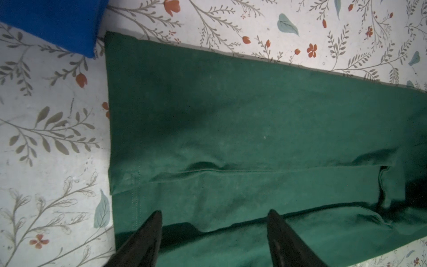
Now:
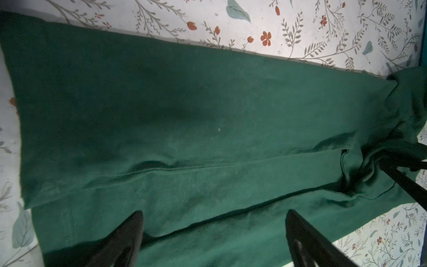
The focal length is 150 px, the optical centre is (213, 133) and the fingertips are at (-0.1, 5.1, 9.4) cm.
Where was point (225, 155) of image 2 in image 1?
[268, 162]
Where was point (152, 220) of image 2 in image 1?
[200, 216]
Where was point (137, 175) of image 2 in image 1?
[194, 173]
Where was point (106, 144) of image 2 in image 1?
[171, 144]
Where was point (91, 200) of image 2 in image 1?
[154, 192]
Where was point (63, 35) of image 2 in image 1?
[149, 50]
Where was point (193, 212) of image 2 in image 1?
[236, 213]
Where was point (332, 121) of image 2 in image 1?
[373, 136]
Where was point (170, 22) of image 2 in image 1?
[228, 37]
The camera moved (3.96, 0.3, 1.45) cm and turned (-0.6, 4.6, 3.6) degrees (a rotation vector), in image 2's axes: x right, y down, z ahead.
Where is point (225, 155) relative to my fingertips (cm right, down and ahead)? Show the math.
Same point in image 1: (268, 162)
Lens distortion: small
Without the rotation = (268, 162) rotated by (0.6, -4.6, -3.6) degrees = (256, 157)
Disparity in x = 256 − 225 = 31 px
Pixels from centre = 256 − 213 = 43 px
Depth = (focal length × move right − pixels from centre × move ahead) ÷ disparity = (150 × 3.96 − 43 × 1.45) ÷ 31 = (594 − 62.35) ÷ 31 = 531.65 ÷ 31 = 17.1 cm
Right of the camera = (x − centre x) × depth ÷ focal length = (225 − 213) × 17.1 ÷ 150 = 1.4 cm
Down from the camera = (y − centre y) × depth ÷ focal length = (155 − 133) × 17.1 ÷ 150 = 2.5 cm
From the fingertips = (right, down, depth) − fingertips = (1.4, 2.5, 17.1) − (-0.1, 5.1, 9.4) = (1.5, -2.6, 7.7) cm
Between the fingers? no
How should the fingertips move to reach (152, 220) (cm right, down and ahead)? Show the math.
Same point in image 1: (200, 216)
Lens distortion: small
Without the rotation = (200, 216) rotated by (0.6, -4.6, -3.6) degrees = (193, 216)
Disparity in x = 193 − 152 = 41 px
Pixels from centre = 193 − 213 = -20 px
Depth = (focal length × move right − pixels from centre × move ahead) ÷ disparity = (150 × 3.96 − (-20) × 1.45) ÷ 41 = (594 − (-29)) ÷ 41 = 623 ÷ 41 = 15.2 cm
Right of the camera ≈ -6.3 cm
Down from the camera ≈ 8.2 cm
From the fingertips = (right, down, depth) − fingertips = (-6.3, 8.2, 15.2) − (-0.1, 5.1, 9.4) = (-6.2, 3.1, 5.8) cm
Between the fingers? no
